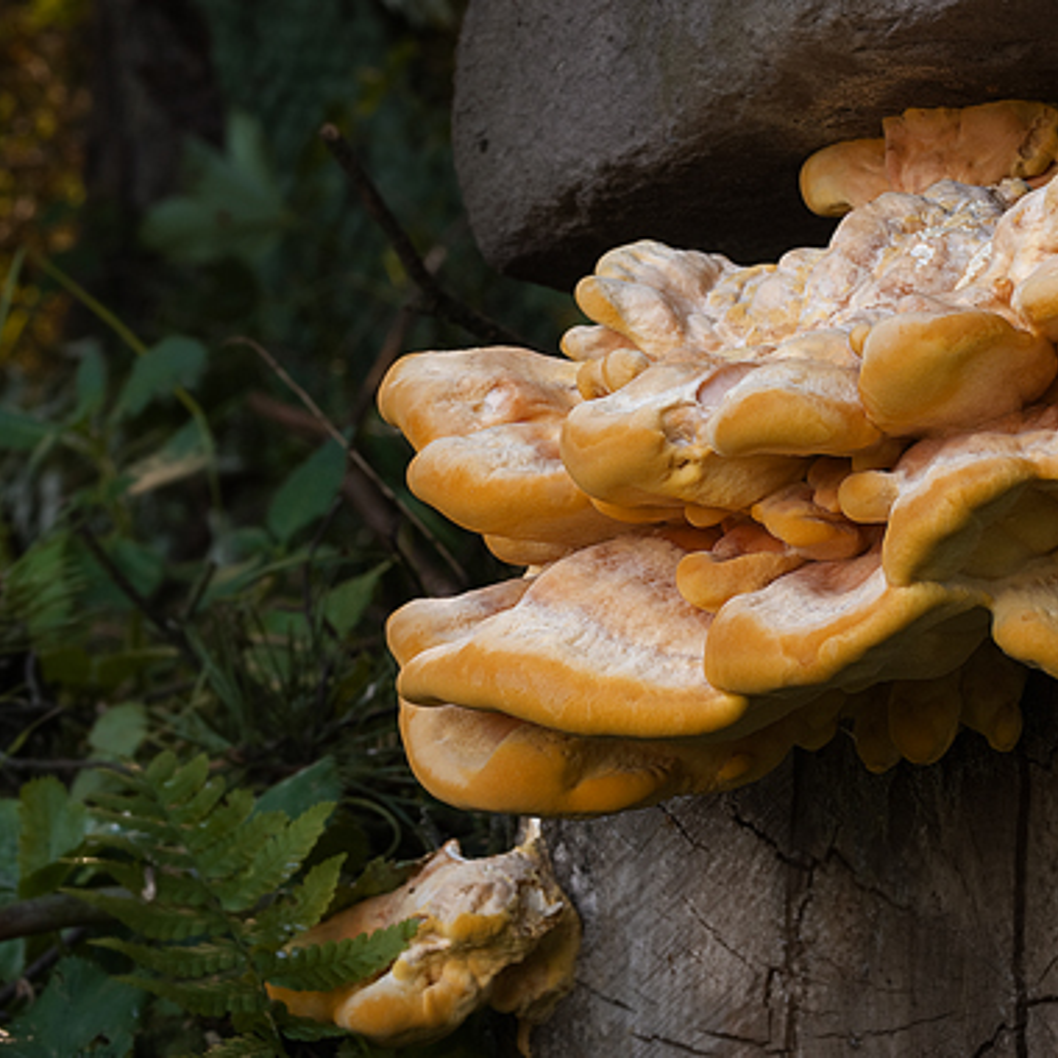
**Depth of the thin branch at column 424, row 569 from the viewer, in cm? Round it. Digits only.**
68

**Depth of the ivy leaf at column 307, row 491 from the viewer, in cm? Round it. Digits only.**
68

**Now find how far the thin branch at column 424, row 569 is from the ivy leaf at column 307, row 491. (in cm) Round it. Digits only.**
6

